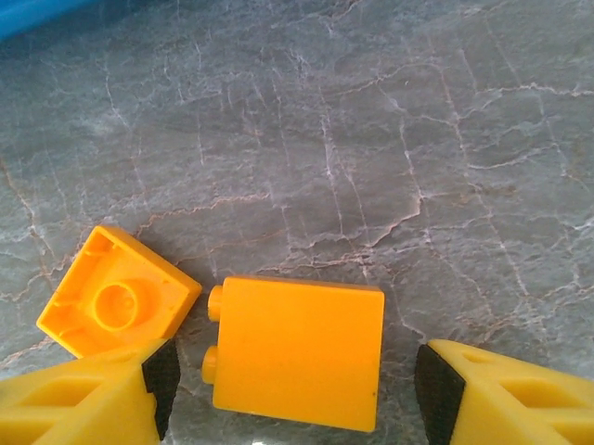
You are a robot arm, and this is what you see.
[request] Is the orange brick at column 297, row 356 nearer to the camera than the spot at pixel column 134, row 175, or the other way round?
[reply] The orange brick at column 297, row 356.
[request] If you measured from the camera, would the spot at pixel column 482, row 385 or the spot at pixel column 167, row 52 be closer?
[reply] The spot at pixel column 482, row 385.
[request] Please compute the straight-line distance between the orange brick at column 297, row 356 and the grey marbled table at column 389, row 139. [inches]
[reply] 2.4 inches.
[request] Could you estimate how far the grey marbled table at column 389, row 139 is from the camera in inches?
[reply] 4.0 inches.
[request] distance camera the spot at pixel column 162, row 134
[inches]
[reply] 4.3 inches.
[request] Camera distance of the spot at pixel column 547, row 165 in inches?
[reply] 3.7 inches.
